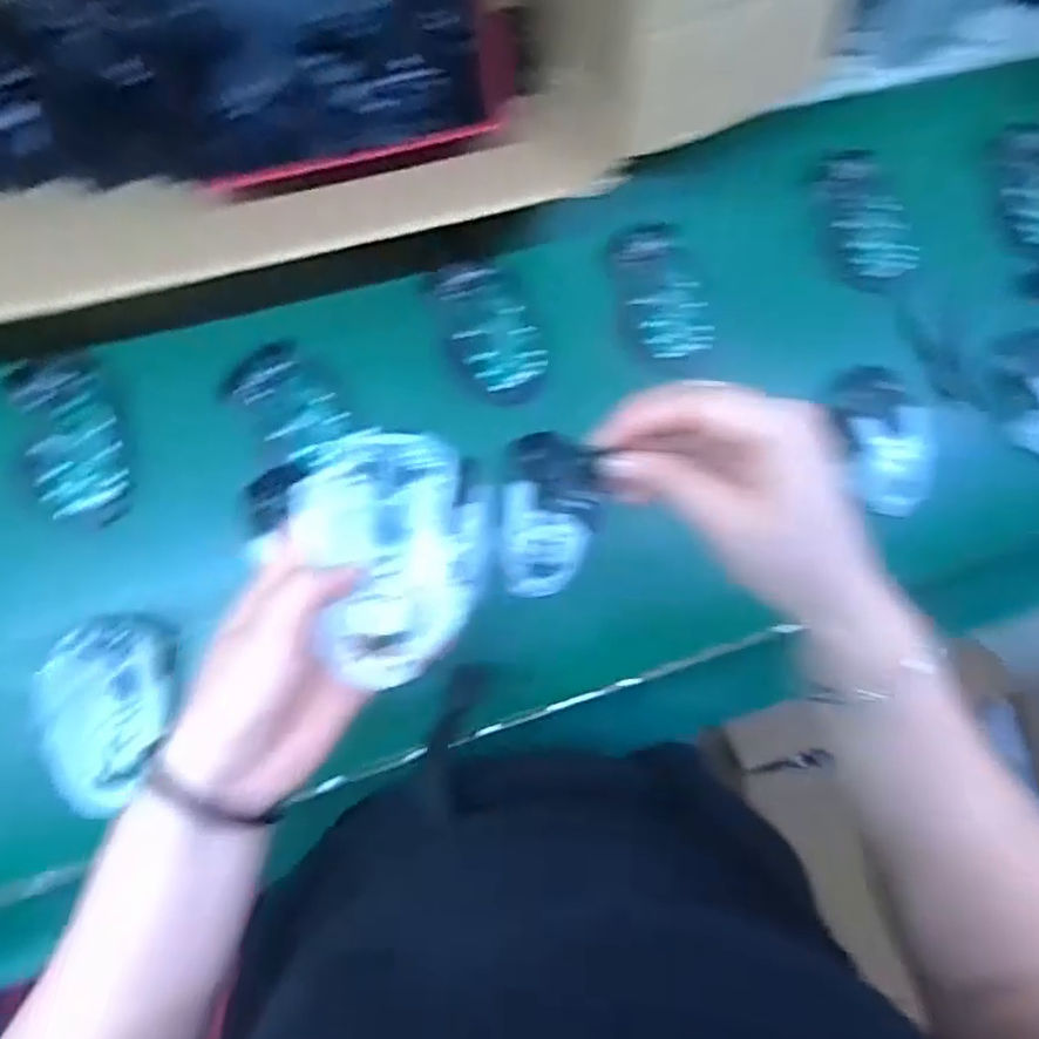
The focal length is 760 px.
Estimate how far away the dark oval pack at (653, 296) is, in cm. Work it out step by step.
Edges: (644, 223), (678, 371)
Actual size ≈ 11.8 cm
Size in pixels = √((678 − 644)² + (371 − 223)²) = 152 px
Depth = focal length × actual size / size in pixels = 760 × 11.8 / 152 = 59.0 cm
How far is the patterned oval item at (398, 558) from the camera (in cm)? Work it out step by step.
Edges: (378, 430), (378, 692)
Actual size ≈ 12.3 cm
Size in pixels = 692 − 430 = 262 px
Depth = focal length × actual size / size in pixels = 760 × 12.3 / 262 = 35.7 cm
